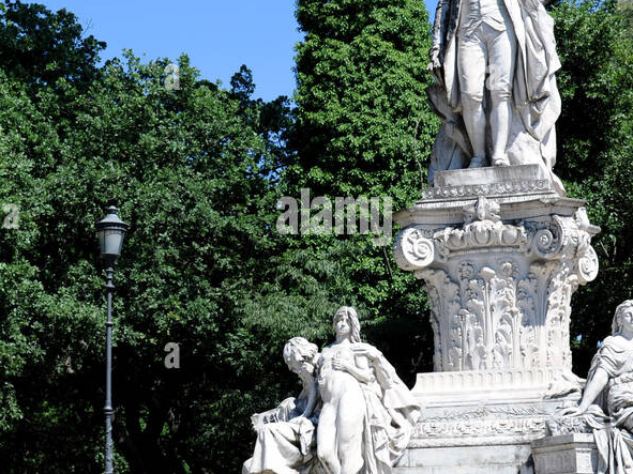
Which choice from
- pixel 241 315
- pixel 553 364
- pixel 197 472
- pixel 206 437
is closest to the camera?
pixel 553 364

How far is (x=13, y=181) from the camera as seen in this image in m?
24.7

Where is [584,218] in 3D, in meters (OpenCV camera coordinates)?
(2.65, -0.18, 12.41)

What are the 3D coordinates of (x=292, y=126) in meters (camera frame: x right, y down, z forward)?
(-0.53, -2.47, 28.30)

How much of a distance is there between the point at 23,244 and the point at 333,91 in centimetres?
754

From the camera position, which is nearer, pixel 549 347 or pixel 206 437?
pixel 549 347

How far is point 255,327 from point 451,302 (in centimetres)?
1228

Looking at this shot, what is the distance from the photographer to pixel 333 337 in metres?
25.5

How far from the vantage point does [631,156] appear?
2520cm

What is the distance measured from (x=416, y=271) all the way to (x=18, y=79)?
19.7 m

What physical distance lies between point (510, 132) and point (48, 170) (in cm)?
1594

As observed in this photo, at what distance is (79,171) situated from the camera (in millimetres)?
25987

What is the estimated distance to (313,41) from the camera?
27.8 metres

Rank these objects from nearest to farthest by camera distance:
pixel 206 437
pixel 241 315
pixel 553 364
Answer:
pixel 553 364
pixel 241 315
pixel 206 437

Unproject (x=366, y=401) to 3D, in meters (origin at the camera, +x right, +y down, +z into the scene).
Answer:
(0.45, 1.47, 11.14)

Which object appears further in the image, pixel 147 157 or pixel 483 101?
pixel 147 157

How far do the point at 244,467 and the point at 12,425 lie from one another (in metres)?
14.7

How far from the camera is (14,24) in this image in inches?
1233

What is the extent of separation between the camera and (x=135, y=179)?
2622cm

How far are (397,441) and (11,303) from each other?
13.4m

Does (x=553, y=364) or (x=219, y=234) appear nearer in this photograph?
(x=553, y=364)

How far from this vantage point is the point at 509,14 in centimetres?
1295

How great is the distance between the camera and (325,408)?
11.1m
